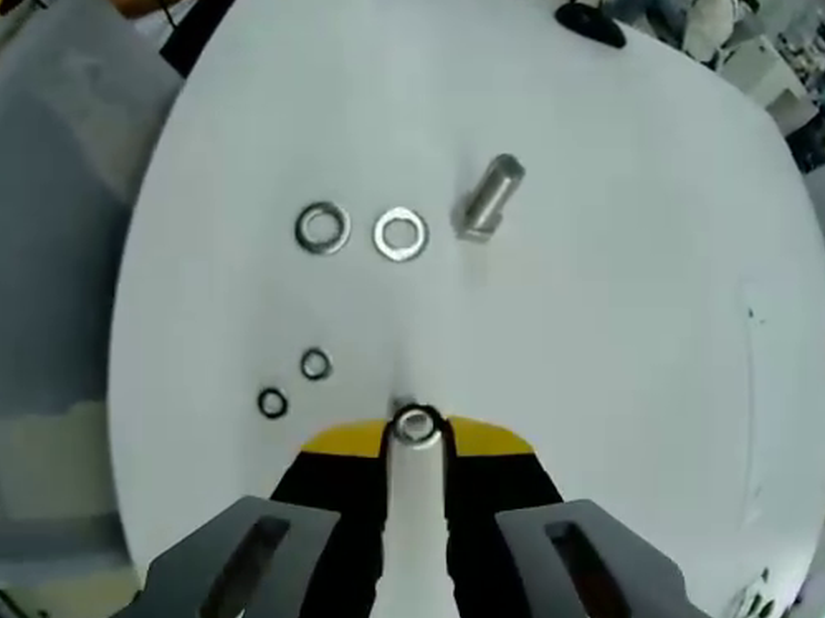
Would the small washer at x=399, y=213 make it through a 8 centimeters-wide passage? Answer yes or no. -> yes
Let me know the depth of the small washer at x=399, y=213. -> 22.6 centimeters
